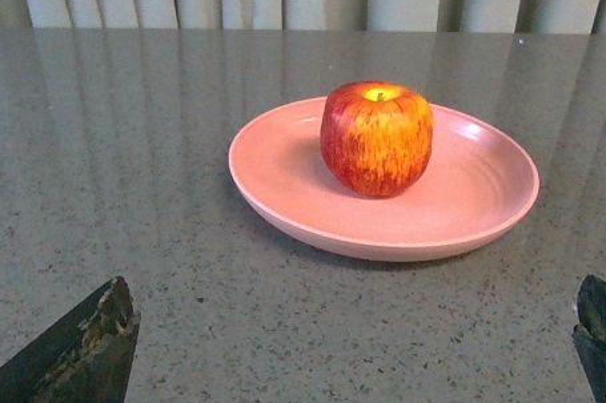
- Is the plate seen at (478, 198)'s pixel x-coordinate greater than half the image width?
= yes
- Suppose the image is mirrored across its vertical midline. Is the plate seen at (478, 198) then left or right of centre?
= left
